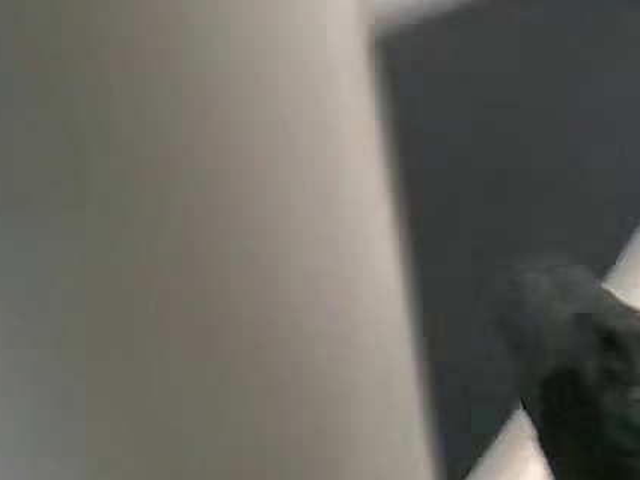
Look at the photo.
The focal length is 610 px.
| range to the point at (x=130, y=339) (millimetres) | 80 |
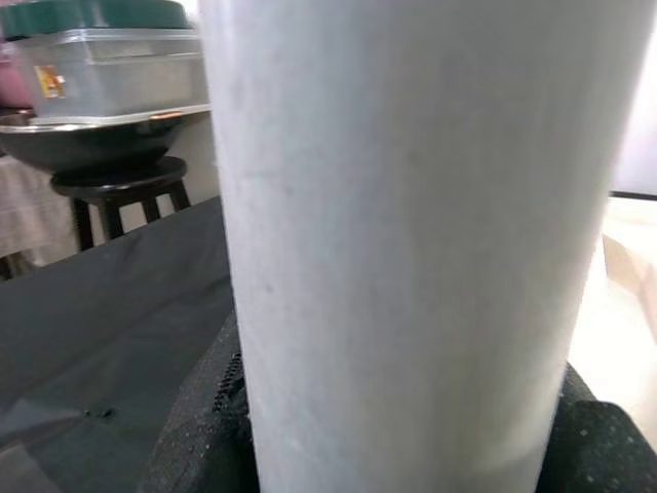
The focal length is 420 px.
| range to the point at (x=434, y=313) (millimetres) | 49 |
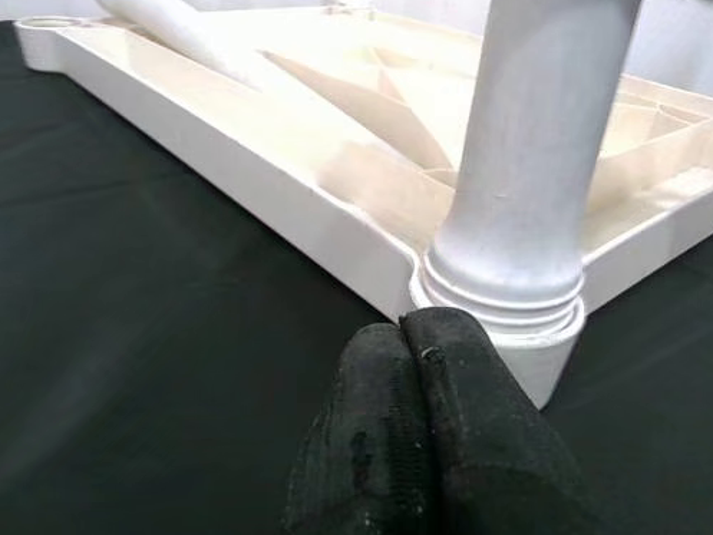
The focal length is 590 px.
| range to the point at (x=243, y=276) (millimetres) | 236 |
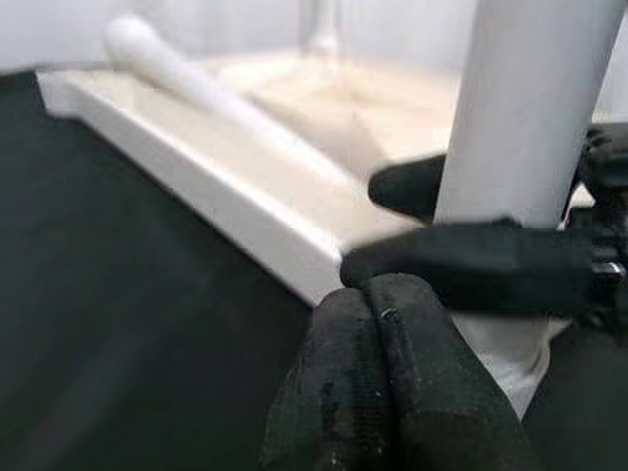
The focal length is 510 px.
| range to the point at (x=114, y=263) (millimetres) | 292 |
